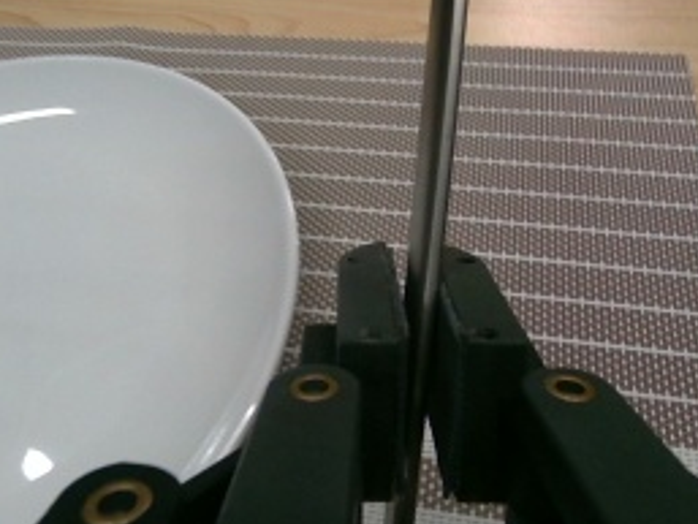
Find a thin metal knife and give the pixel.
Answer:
[438,99]

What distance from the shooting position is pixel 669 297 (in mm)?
159

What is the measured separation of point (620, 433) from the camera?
0.061 m

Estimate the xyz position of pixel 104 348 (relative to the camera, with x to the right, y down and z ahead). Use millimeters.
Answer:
(-67, 24, 162)

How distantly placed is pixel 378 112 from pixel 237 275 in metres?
0.085

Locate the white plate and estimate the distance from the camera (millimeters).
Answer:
(28, 291), 176 millimeters

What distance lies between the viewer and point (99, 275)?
177mm

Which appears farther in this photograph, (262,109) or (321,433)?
(262,109)

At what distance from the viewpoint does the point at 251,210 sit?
0.175 m

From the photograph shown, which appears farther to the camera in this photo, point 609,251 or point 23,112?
point 23,112

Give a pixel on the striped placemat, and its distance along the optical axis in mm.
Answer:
[598, 164], 189 mm

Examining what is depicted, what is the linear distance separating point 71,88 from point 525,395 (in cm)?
20.6

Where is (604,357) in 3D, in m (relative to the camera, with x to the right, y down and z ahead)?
(0.066, 0.025, 0.151)

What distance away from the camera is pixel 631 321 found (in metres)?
0.156

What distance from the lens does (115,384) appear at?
0.155 meters

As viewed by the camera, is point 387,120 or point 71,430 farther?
point 387,120

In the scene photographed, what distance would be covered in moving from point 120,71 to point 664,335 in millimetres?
195

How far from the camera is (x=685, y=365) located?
14.8cm

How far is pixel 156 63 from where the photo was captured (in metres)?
0.242

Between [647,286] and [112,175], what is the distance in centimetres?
17.1
